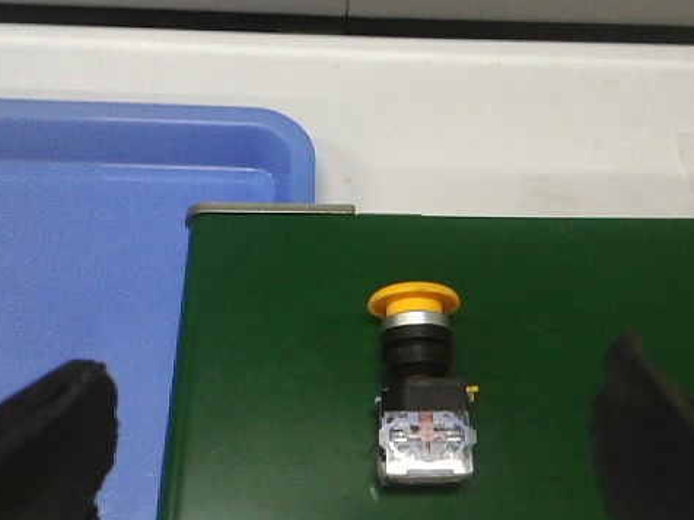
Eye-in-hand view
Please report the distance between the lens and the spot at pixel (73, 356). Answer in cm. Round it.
37 cm
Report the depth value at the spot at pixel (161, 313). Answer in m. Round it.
0.38 m
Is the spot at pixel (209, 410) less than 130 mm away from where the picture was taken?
No
